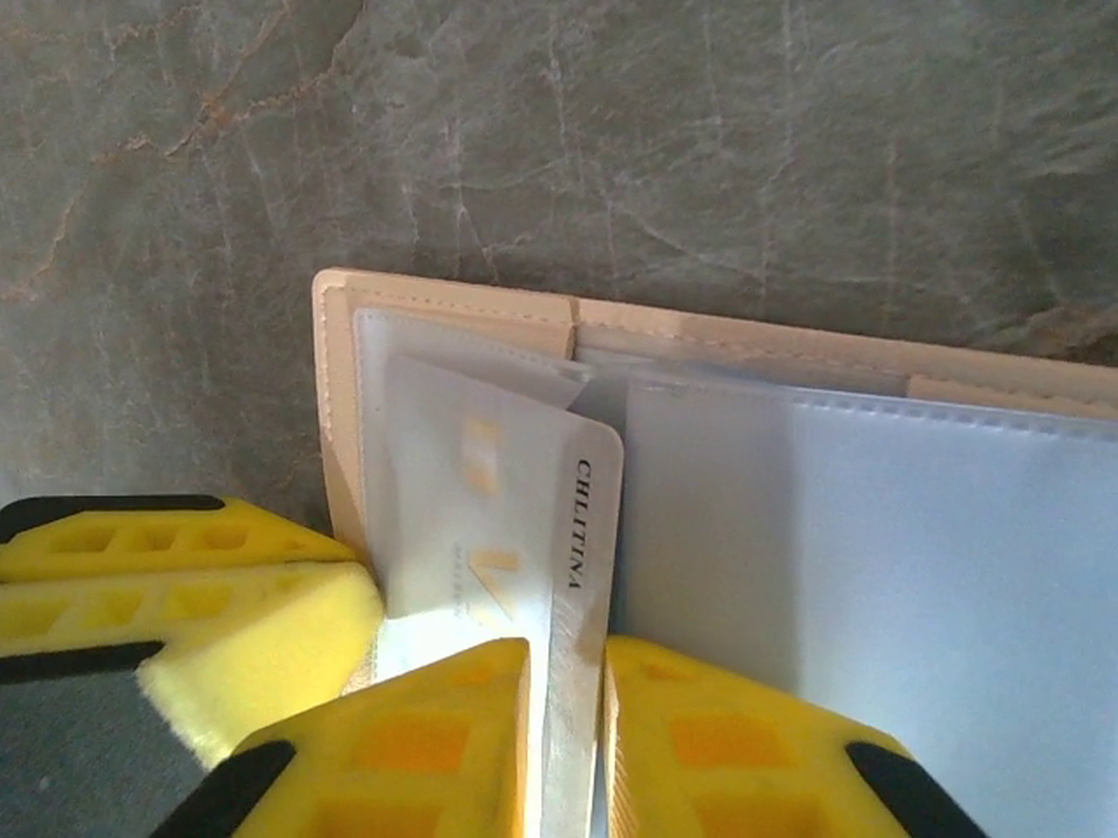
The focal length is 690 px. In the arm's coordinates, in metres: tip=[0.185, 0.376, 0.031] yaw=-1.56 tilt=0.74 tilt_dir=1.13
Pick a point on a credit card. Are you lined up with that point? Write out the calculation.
Credit card: at (489, 507)
Where the gripper would land if lowered straight down: (589, 656)
Offset right in the picture ≈ -0.019 m
Offset up in the picture ≈ 0.018 m
Picture right, in the arm's axes = (cos(yaw), sin(yaw)) = (cos(-1.56), sin(-1.56)) = (0.011, -1.000)
Picture up, in the arm's axes = (-sin(yaw), cos(yaw)) = (1.000, 0.011)
Move = offset right · picture right + offset up · picture up = -0.019 · (0.011, -1.000) + 0.018 · (1.000, 0.011) = (0.018, 0.019) m
Goal = tip + move = (0.185, 0.376) + (0.018, 0.019) = (0.203, 0.395) m
Length of the move = √(0.018² + 0.019²) = 0.026 m
Lined up (within 0.02 m)? 0.026 ≥ 0.02, so no
